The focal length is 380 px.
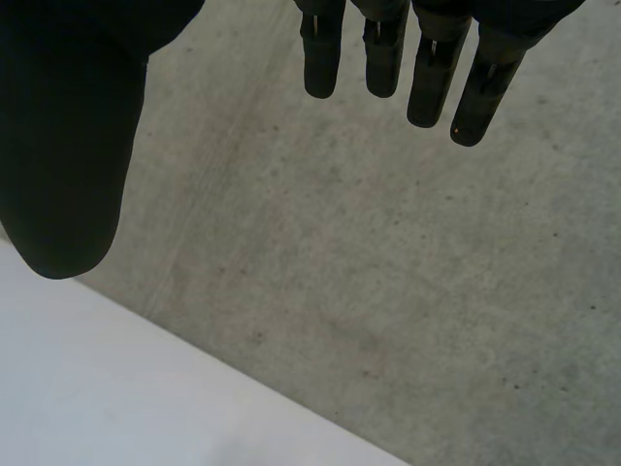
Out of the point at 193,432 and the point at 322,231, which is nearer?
the point at 193,432

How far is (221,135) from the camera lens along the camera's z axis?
696mm

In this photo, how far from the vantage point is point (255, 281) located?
697 millimetres

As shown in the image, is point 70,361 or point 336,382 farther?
point 336,382

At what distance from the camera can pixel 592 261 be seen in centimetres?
62.0

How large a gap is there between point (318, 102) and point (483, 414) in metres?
0.61

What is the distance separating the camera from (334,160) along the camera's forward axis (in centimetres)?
67.1

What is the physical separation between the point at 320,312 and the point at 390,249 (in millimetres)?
166

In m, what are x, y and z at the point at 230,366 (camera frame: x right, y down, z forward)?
(-0.142, 0.253, 0.705)

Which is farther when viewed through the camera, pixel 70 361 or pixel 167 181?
pixel 167 181

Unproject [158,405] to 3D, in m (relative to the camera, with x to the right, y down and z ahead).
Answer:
(-0.200, 0.236, 0.511)

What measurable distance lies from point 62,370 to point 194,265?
0.886 feet

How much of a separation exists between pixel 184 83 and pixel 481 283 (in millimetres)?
636

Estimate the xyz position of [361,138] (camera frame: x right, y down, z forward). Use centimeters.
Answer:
(9.4, -15.8, 66.3)

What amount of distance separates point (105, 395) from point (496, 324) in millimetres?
603

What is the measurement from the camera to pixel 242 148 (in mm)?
692

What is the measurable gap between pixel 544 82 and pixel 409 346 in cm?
49.2

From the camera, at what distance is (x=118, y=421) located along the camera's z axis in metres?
0.45

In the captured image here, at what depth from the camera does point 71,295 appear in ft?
2.24

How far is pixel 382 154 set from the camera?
65.9 centimetres

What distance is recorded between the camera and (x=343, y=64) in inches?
26.04
